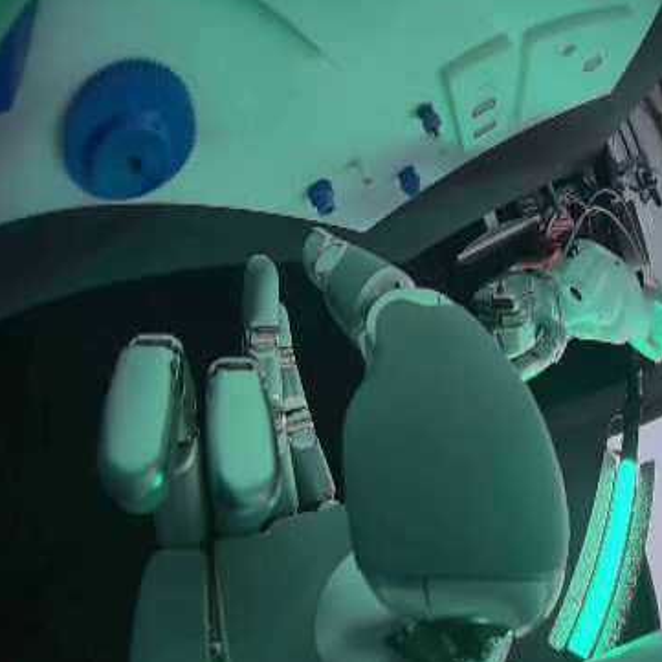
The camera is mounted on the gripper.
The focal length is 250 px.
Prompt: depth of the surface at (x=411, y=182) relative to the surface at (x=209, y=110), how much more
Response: I'd say 0.135 meters.

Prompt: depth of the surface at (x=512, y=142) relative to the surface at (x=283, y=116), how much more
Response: I'd say 0.105 meters.

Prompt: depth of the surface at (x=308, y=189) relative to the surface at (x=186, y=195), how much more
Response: I'd say 0.063 meters.

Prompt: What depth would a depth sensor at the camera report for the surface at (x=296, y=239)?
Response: Somewhere near 0.302 meters.

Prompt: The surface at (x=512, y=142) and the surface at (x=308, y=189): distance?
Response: My estimate is 0.262 meters.

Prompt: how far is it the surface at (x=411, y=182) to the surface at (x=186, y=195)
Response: Estimated: 0.206 meters.

